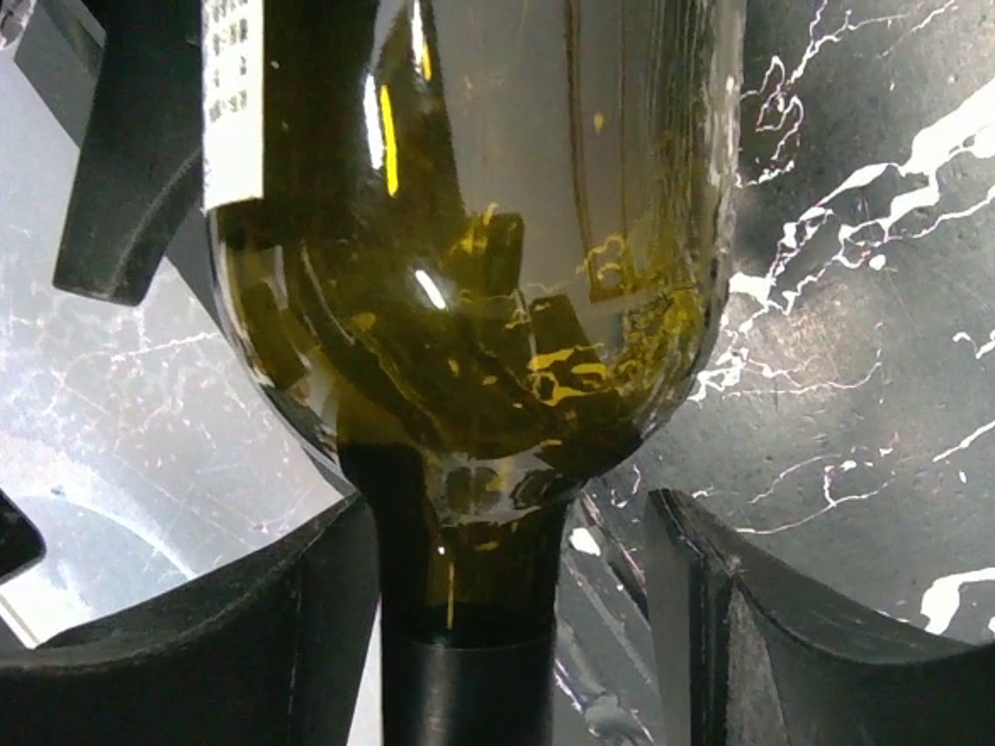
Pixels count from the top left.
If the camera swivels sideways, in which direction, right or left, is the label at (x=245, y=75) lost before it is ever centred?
right
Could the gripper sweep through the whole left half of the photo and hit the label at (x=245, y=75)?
yes
